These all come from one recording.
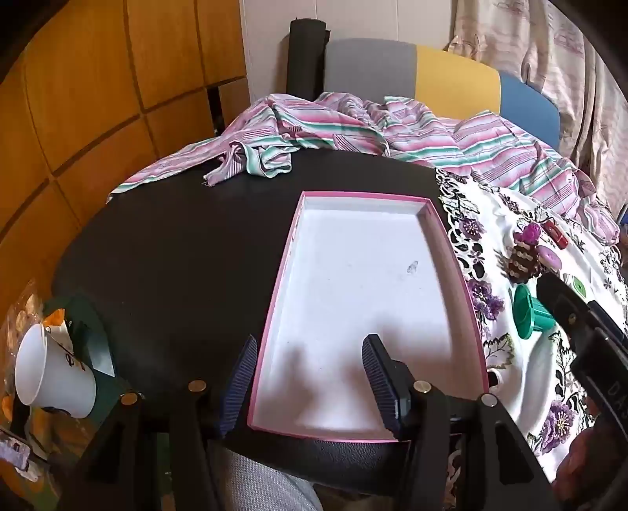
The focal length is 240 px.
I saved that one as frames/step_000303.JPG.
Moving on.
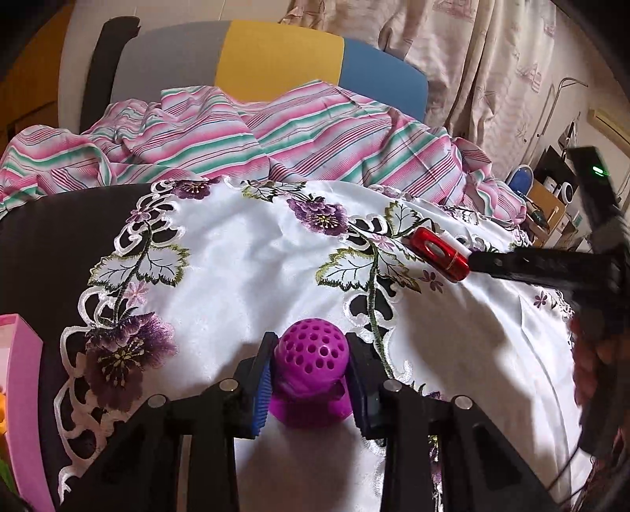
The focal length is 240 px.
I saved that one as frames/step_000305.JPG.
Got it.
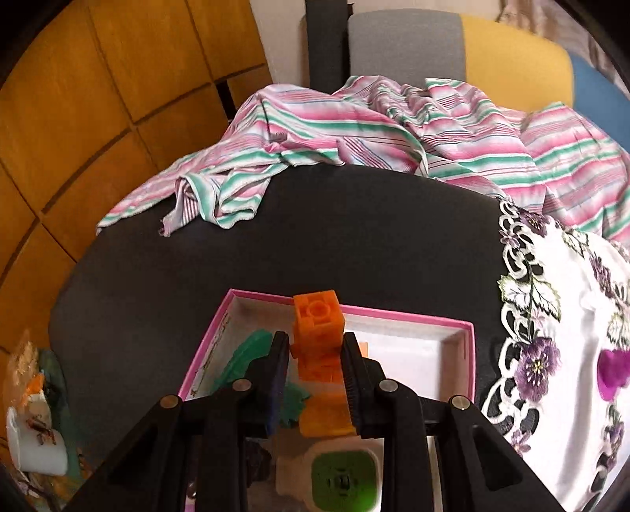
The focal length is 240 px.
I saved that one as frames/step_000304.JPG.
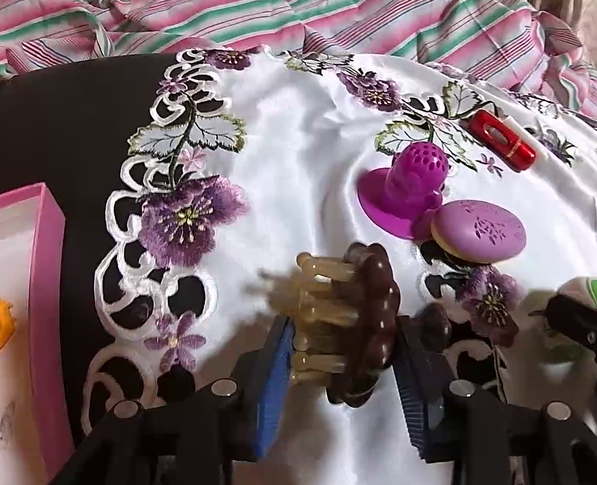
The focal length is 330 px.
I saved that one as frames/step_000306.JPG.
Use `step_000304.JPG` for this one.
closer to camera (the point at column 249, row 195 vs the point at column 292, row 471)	The point at column 292, row 471.
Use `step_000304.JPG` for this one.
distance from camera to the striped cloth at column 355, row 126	361 millimetres.
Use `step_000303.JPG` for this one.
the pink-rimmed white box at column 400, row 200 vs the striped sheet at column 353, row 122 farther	The striped sheet.
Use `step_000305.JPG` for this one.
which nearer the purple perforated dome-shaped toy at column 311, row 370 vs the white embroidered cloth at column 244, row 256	The purple perforated dome-shaped toy.
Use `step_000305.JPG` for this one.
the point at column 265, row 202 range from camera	217 millimetres.
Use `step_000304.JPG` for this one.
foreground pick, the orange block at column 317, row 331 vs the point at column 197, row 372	The orange block at column 317, row 331.
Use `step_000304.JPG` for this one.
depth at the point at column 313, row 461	97 millimetres.
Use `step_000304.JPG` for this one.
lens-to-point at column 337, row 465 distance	90 millimetres.
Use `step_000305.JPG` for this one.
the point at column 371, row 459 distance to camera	89 millimetres.
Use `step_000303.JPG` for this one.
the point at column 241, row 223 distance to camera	335 millimetres.
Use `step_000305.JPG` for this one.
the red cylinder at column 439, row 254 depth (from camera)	219 millimetres.
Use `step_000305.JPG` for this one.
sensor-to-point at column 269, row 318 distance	137 millimetres.
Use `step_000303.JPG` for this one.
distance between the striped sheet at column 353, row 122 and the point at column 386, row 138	125 millimetres.
